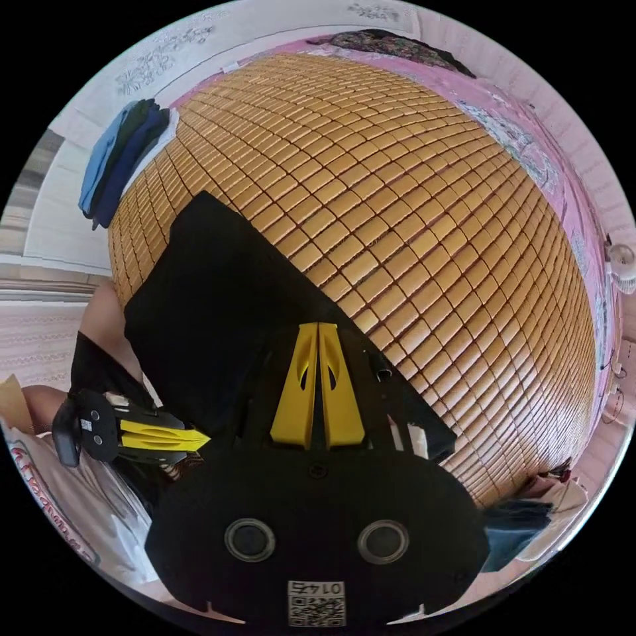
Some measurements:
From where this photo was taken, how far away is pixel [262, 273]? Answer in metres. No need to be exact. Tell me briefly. That's 0.19 m.
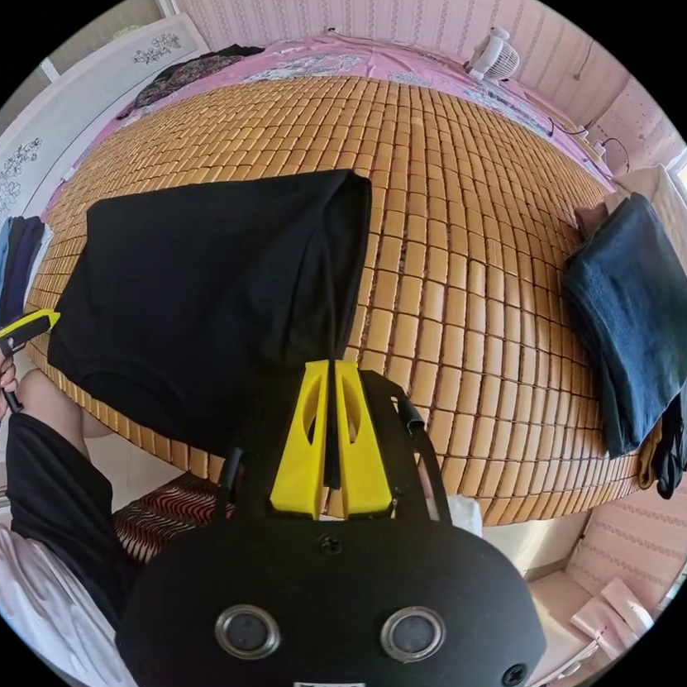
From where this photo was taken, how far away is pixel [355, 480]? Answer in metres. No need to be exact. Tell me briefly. That's 0.06 m.
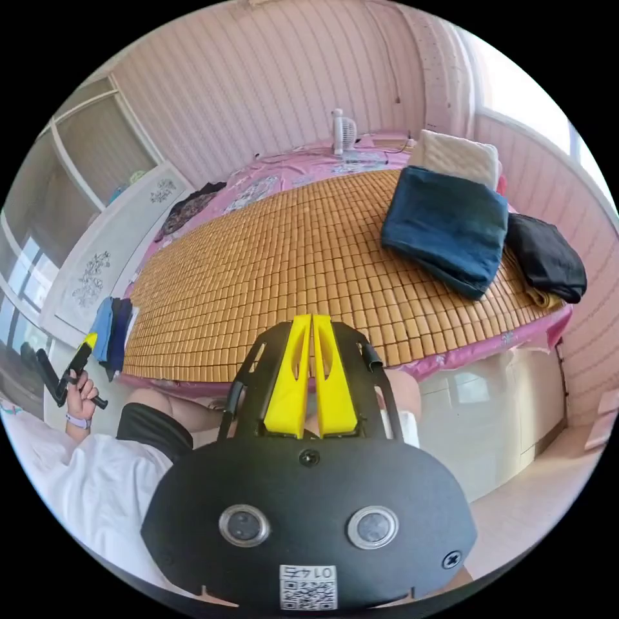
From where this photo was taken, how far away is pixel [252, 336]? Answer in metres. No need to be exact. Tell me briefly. That's 0.36 m.
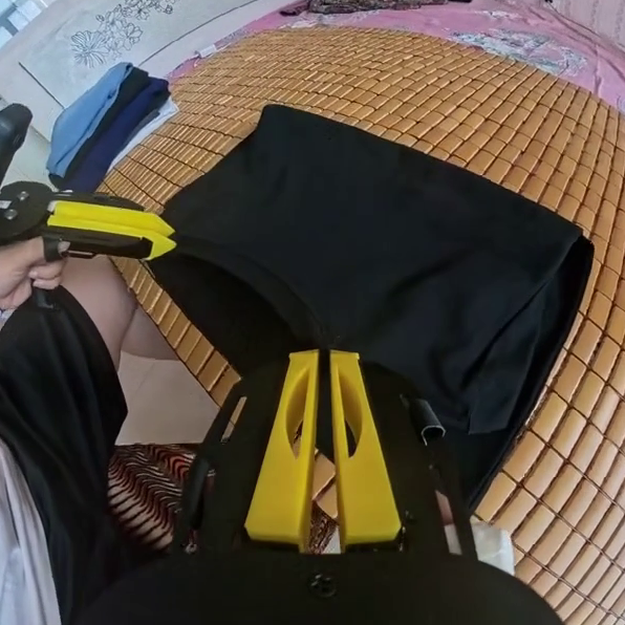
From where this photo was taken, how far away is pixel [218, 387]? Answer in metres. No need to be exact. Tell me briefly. That's 0.25 m.
